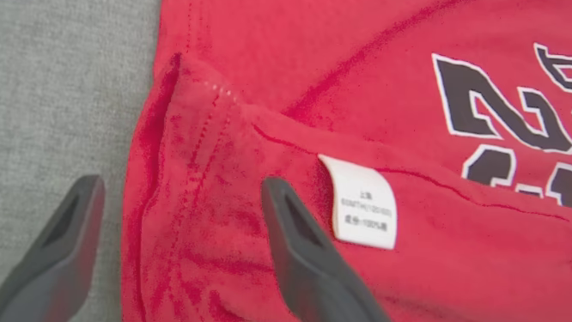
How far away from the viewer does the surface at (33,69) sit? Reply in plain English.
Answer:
Looks like 128 mm.
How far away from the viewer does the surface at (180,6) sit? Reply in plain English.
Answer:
Looks like 160 mm.
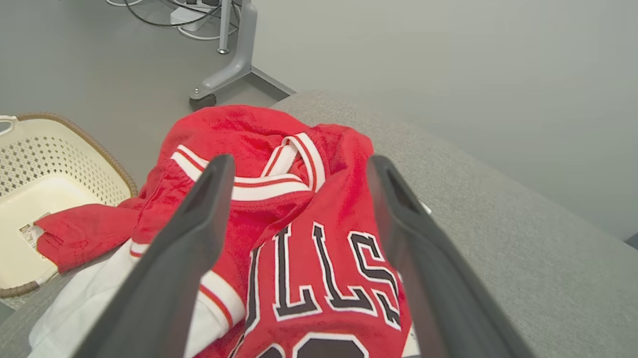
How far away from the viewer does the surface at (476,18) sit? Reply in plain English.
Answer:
Looks like 602 mm.
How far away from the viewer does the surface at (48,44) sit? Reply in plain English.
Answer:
Looks like 1117 mm.
